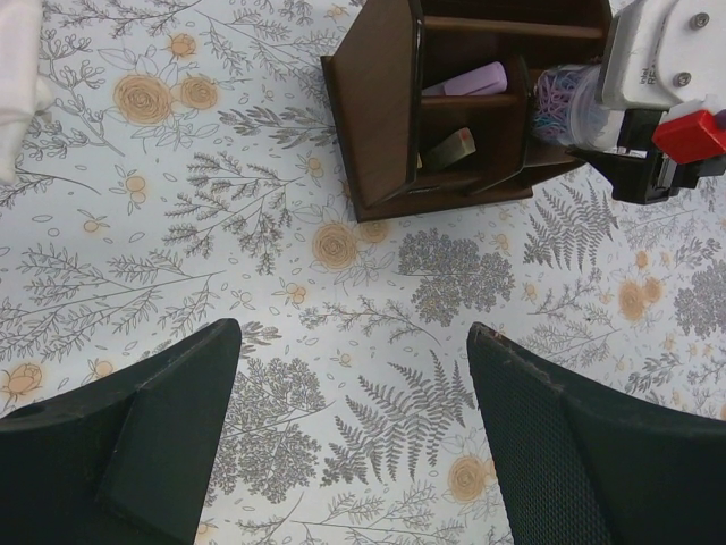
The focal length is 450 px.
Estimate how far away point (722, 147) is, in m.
0.17
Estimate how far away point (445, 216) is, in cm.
42.2
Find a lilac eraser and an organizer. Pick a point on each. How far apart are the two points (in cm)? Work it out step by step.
Lilac eraser: pixel (488, 80), depth ≈ 32.7 cm
Organizer: pixel (404, 45), depth ≈ 27.6 cm
Offset in the image plane ≈ 6.8 cm
Depth offset = 32.7 − 27.6 = 5.1 cm
Total distance = √(offset in the image plane² + depth offset²) = √(6.8² + 5.1²) = 8.5 cm
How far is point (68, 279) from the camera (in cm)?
29.6
